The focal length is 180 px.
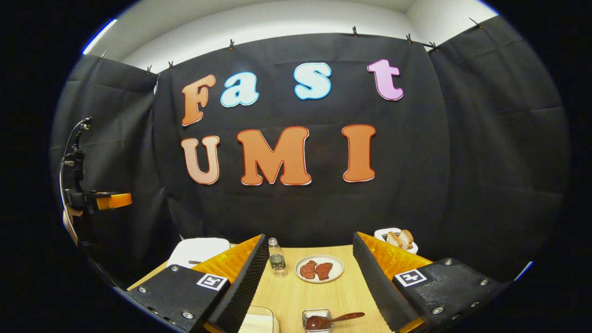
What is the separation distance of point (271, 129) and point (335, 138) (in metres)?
0.305

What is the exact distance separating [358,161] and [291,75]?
1.956 feet

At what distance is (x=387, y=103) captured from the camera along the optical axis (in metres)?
0.741

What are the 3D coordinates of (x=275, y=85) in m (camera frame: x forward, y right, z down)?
(0.798, -0.109, -0.456)

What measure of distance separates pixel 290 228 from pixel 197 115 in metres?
0.894

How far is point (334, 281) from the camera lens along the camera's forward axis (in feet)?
1.705

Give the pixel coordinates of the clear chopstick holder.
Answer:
[317, 332]

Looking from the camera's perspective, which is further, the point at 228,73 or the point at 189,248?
the point at 228,73

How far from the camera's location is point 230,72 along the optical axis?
82.1cm

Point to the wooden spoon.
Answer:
[347,317]

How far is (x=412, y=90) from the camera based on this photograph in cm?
70.6

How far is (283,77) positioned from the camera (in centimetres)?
78.7

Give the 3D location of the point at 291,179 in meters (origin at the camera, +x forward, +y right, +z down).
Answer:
(0.845, -0.024, 0.074)

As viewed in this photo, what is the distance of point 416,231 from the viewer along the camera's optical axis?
793 mm

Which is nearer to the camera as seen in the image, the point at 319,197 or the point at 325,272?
the point at 325,272

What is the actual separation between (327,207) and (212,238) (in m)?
0.562

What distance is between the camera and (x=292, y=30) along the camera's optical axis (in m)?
0.763

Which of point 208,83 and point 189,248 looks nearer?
point 189,248

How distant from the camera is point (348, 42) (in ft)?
2.338
